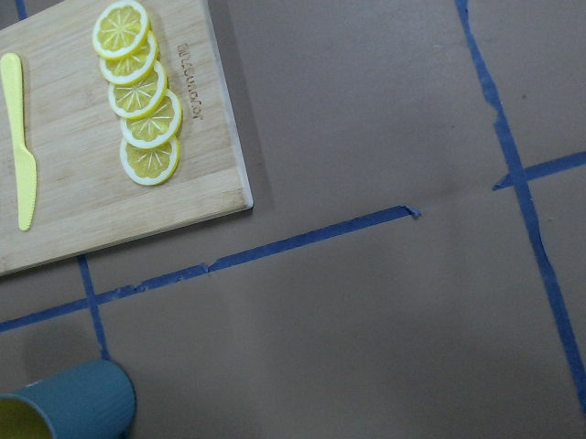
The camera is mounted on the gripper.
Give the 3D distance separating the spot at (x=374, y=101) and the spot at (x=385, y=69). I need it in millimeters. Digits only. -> 28
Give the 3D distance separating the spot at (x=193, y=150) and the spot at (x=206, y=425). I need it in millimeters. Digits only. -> 249
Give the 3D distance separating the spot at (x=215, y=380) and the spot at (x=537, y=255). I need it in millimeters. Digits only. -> 288
